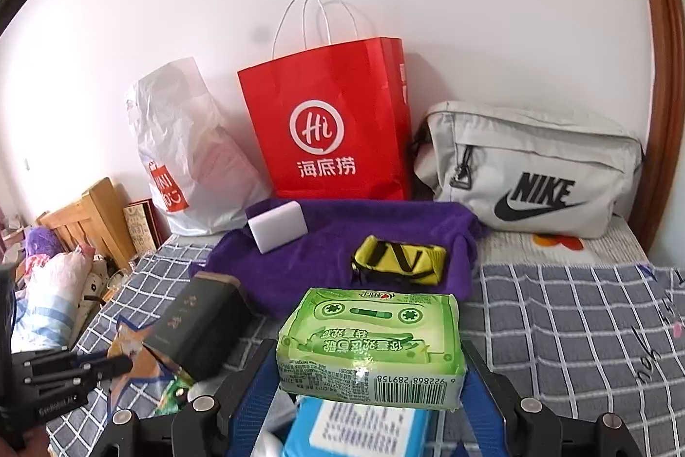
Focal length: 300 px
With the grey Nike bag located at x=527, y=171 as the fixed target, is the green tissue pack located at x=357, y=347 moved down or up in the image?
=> up
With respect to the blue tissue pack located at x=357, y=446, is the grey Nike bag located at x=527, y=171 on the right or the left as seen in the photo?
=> right
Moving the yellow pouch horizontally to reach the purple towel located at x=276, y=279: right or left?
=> left
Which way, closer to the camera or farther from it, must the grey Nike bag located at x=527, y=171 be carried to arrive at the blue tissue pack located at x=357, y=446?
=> closer
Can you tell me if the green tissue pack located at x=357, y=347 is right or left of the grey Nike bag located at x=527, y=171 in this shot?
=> left
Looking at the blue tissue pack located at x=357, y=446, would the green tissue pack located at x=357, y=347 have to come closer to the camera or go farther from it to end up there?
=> farther
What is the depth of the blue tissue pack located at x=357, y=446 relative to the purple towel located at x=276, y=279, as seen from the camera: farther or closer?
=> closer
